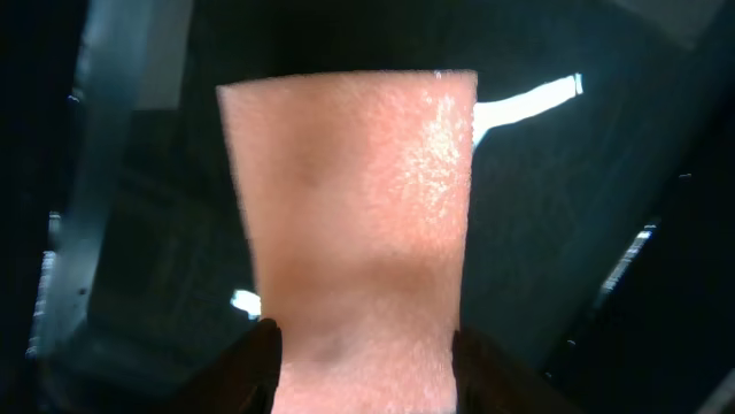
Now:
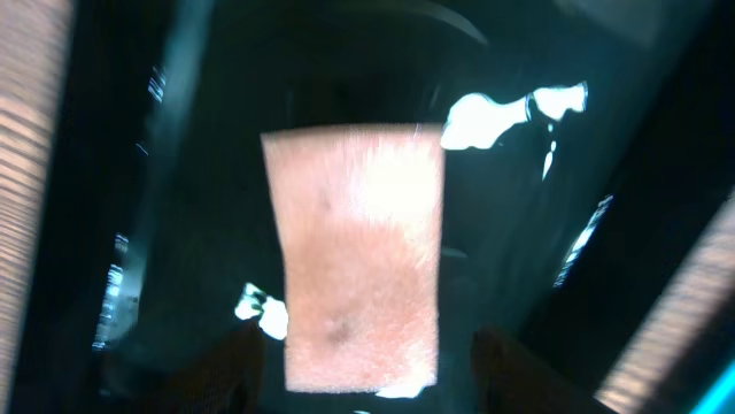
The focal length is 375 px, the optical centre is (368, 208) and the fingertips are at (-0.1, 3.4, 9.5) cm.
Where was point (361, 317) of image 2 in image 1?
[359, 332]
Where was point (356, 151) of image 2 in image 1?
[350, 106]
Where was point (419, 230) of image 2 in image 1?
[438, 217]
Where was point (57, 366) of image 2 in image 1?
out of view
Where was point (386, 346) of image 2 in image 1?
[391, 370]
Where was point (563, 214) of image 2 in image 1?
[604, 219]
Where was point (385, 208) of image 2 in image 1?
[391, 186]
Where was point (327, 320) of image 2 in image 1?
[313, 335]
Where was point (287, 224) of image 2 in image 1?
[256, 206]
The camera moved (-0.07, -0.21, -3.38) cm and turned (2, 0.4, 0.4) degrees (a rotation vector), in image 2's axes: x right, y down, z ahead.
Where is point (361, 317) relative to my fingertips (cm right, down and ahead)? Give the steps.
Same point in image 1: (359, 332)
Lens distortion: small
Corrected for the turn = (359, 332) rotated by (-2, -0.4, -0.4) degrees = (357, 347)
Parallax in y = 347 - 317 = 30 px
Pixels from centre = 347 - 208 = 139 px
Depth = (focal length * move down - pixels from centre * move ahead) / parallax = (375 * (-0.21) - 139 * (-3.38)) / 30 = (-78.75 - (-469.82)) / 30 = 391.07 / 30 = 13.0 cm
Right of the camera = (x - centre x) * depth / focal length = (361 - 368) * 13.0 / 375 = -0.2 cm
Down from the camera = (y - centre y) * depth / focal length = (317 - 208) * 13.0 / 375 = 3.8 cm
Offset = (right, down, depth) - fingertips = (-0.2, 3.8, 13.0) - (-0.1, 3.4, 9.5) = (-0.1, 0.4, 3.5) cm
Between the fingers? no
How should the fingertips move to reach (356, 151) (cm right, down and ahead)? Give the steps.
Same point in image 1: (350, 106)
Lens distortion: small
Corrected for the turn = (350, 106) rotated by (-2, -0.4, -0.4) degrees = (347, 120)
Parallax in y = 120 - 151 = -31 px
Pixels from centre = 120 - 208 = -88 px
Depth = (focal length * move down - pixels from centre * move ahead) / parallax = (375 * (-0.21) - (-88) * (-3.38)) / (-31) = (-78.75 - 297.44) / (-31) = -376.19 / (-31) = 12.1 cm
Right of the camera = (x - centre x) * depth / focal length = (356 - 368) * 12.1 / 375 = -0.4 cm
Down from the camera = (y - centre y) * depth / focal length = (151 - 208) * 12.1 / 375 = -1.8 cm
Offset = (right, down, depth) - fingertips = (-0.4, -1.8, 12.1) - (-0.1, 3.4, 9.5) = (-0.3, -5.2, 2.6) cm
Between the fingers? no
